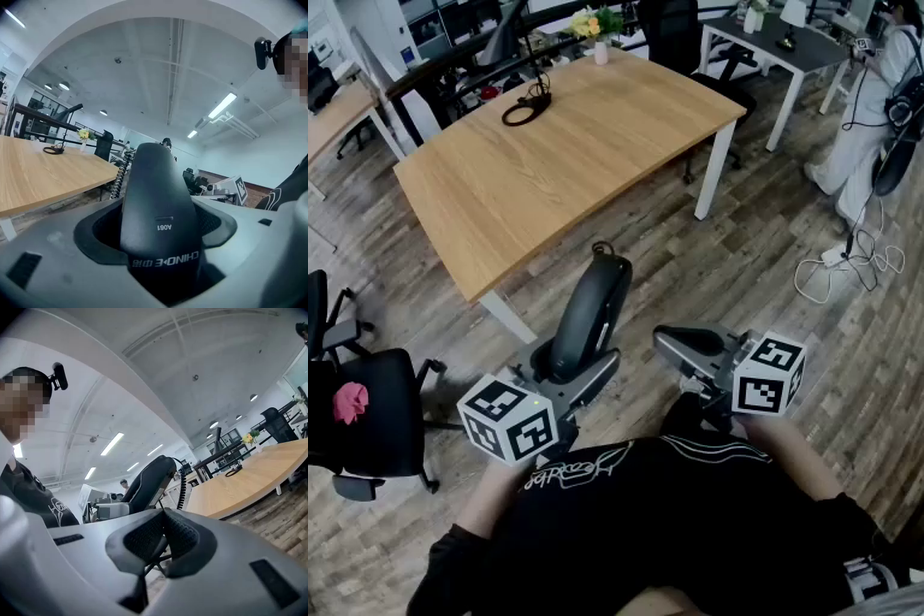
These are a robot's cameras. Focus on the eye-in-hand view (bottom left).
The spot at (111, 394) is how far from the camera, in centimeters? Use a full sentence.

Measured from the camera, the spot at (111, 394) is 203.7 centimeters away.

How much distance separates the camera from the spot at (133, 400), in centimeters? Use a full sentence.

The spot at (133, 400) has a depth from the camera of 251.6 centimeters.

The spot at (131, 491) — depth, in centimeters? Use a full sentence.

The distance between the lens and the spot at (131, 491) is 17.1 centimeters.

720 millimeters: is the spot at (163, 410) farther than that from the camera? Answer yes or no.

Yes

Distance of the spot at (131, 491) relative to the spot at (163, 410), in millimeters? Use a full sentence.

The estimated distance from the spot at (131, 491) to the spot at (163, 410) is 1759 millimeters.

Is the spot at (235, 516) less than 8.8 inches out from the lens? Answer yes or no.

No

